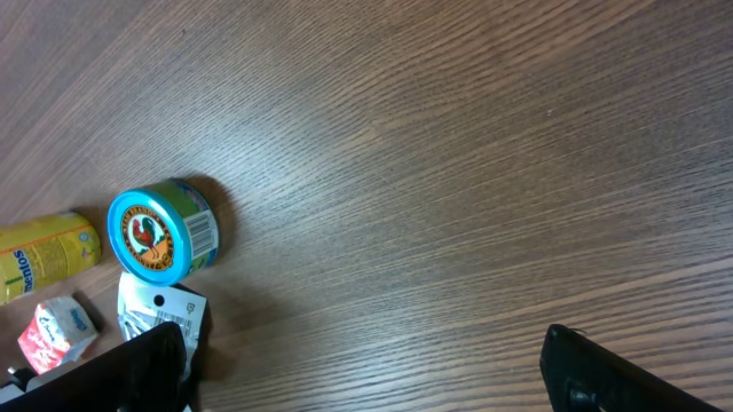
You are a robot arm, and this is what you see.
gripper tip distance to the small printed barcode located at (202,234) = 19.6 centimeters
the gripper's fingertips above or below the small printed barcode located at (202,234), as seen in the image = below
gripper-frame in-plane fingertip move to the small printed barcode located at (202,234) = left 11.2 centimeters, then down 5.3 centimeters
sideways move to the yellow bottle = left 24.5 centimeters
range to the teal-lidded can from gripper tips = 20.3 centimeters
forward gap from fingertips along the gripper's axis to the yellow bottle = 17.4 centimeters
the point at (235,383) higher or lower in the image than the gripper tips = lower
